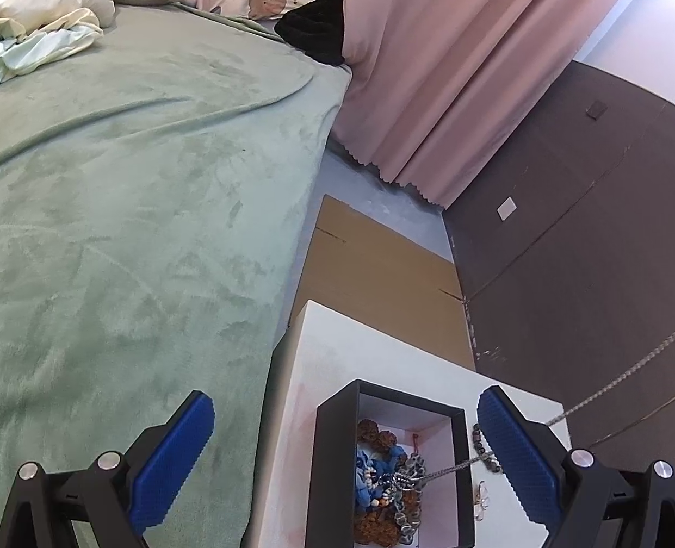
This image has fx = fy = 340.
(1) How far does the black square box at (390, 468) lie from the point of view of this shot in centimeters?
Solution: 22.0cm
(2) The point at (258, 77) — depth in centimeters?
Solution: 68.6cm
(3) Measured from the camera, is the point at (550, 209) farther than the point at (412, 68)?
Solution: no
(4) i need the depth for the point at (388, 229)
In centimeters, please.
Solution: 142.9cm
